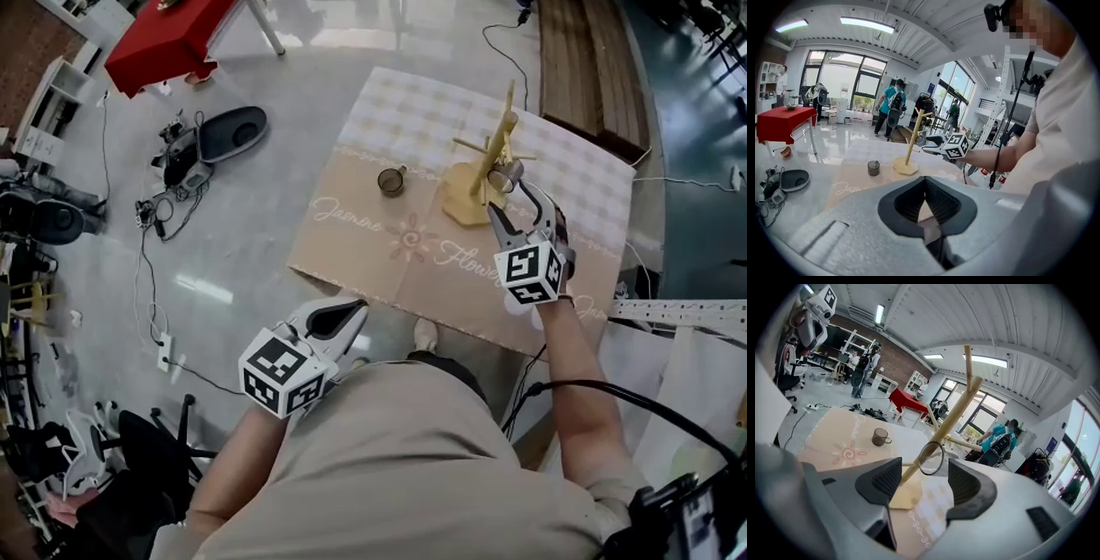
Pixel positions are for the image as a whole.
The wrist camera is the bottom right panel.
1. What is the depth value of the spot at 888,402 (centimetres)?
307.7 cm from the camera.
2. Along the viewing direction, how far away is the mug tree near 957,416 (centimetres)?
Looks like 13.8 cm.
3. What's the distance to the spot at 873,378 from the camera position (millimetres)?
It's 3399 mm away.
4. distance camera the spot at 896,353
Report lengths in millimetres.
3328 mm or so.
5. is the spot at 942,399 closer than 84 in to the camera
No.
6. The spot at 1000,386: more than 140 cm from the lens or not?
Yes.
